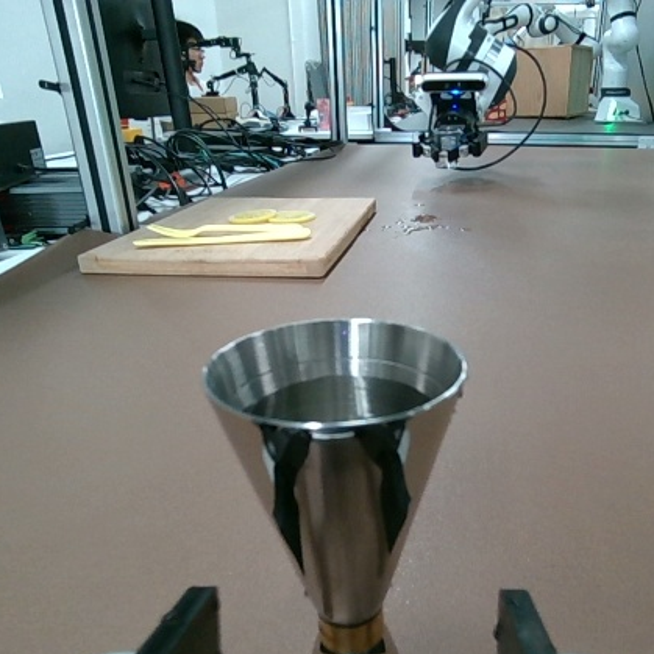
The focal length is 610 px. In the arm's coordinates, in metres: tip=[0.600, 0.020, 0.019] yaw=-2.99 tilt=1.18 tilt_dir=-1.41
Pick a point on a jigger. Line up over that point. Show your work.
Jigger: at (334, 409)
Spot straight below the gripper: (359, 609)
Error right in the image ≈ -0.001 m
Error up in the image ≈ -0.006 m (as if seen from straight overhead; perspective puts the point's pixel above the landing spot)
Image right, in the arm's axes = (cos(yaw), sin(yaw)) = (cos(-2.99), sin(-2.99)) = (-0.989, -0.151)
Image up, in the arm's axes = (-sin(yaw), cos(yaw)) = (0.151, -0.989)
Move = error right × image right + error up × image up = -0.001 × (-0.989, -0.151) + (-0.006) × (0.151, -0.989) = (0.000, 0.006) m
Target = tip + move = (0.600, 0.020) + (0.000, 0.006) = (0.600, 0.026) m
Distance to move = √(0.000² + 0.006²) = 0.006 m
Lined up before moving (within 0.02 m)? 0.006 < 0.02, so yes
